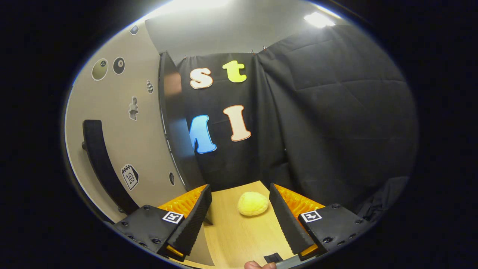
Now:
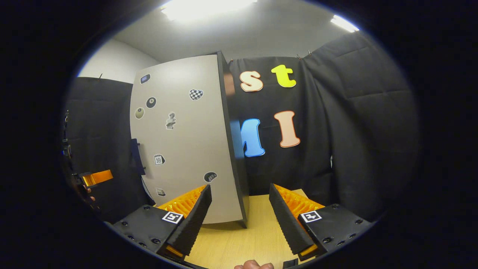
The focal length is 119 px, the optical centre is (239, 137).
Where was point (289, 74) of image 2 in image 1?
[240, 70]
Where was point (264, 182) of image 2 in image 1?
[220, 177]
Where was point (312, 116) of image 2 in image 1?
[262, 109]
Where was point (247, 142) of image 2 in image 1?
[198, 138]
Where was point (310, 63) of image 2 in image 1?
[263, 58]
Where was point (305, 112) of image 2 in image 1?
[255, 106]
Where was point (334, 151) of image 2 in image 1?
[286, 141]
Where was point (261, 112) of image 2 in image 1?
[209, 108]
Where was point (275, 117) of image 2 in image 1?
[224, 112]
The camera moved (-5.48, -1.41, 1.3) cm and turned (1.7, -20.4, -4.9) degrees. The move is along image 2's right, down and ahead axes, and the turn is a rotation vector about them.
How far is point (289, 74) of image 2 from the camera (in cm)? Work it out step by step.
Same point in image 1: (240, 70)
Lens distortion: too large to triangulate
Estimated depth ≈ 87.2 cm
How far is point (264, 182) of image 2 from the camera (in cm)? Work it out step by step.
Same point in image 1: (220, 177)
Lens distortion: too large to triangulate
Estimated depth ≈ 86.2 cm
